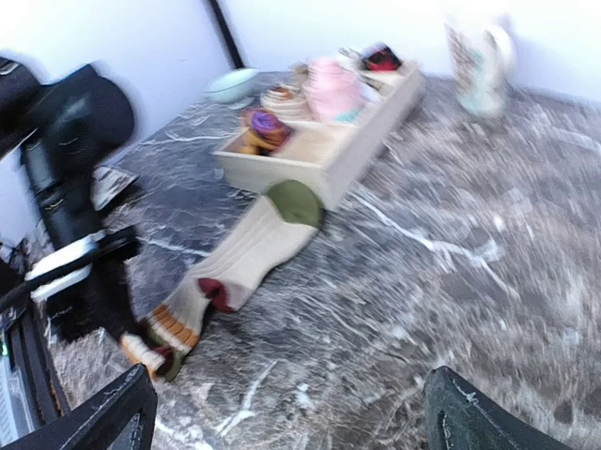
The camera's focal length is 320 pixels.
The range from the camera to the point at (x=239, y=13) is 0.714 meters.
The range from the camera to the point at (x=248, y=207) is 0.366 meters.
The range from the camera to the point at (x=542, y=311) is 0.178 meters.
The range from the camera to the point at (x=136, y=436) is 0.078 meters.
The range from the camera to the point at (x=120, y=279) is 0.228 meters.
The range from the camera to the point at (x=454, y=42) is 0.331 meters.
